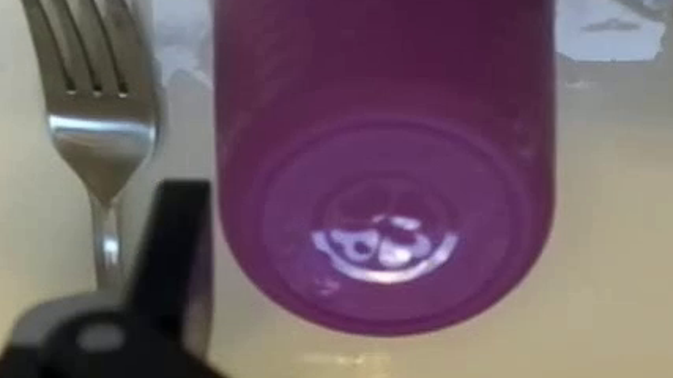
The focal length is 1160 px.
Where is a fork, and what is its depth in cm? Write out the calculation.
Pixel: (96, 76)
Endpoints: (47, 127), (156, 102)
Span in pixels = √((156 − 47)² + (127 − 102)²) = 112 px
Physical span ≈ 2.6 cm
Depth = focal length × physical span / span in pixels = 1160 × 2.6 / 112 = 26.9 cm
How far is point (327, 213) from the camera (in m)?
0.187
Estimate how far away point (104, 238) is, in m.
0.294
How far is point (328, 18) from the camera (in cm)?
19.4
